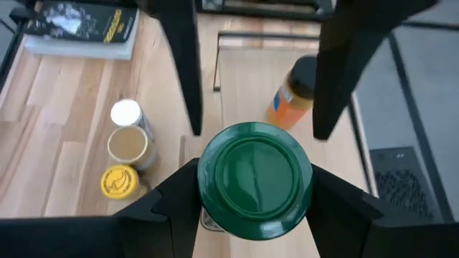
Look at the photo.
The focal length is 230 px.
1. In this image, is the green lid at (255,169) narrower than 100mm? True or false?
true
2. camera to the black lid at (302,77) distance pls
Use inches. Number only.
9.5
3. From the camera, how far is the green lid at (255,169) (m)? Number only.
0.087
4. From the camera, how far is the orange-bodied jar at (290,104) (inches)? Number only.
10.8
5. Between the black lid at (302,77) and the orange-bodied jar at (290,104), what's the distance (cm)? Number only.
4.2
